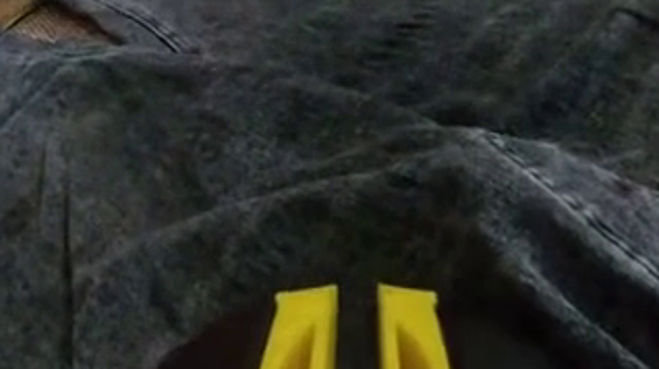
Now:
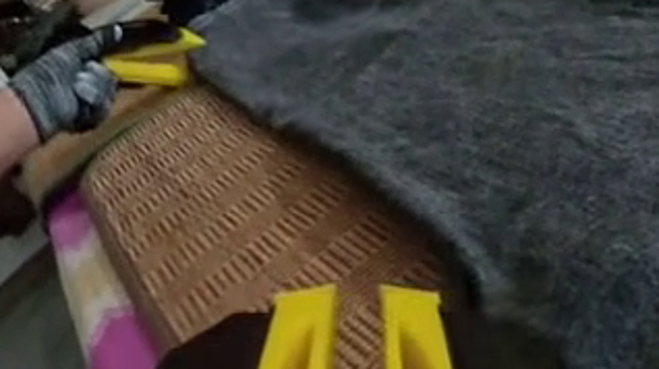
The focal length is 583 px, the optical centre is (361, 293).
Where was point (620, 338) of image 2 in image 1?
[265, 127]
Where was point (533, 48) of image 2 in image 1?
out of view
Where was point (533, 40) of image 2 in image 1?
out of view
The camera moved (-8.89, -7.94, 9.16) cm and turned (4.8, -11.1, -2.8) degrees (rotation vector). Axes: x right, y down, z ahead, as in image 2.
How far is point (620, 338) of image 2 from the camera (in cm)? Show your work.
In image 1: (265, 127)
Lens distortion: too large to triangulate
Depth: about 21.4 cm
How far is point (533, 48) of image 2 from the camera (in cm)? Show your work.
In image 1: out of view, so can't triangulate
Depth: about 41.8 cm
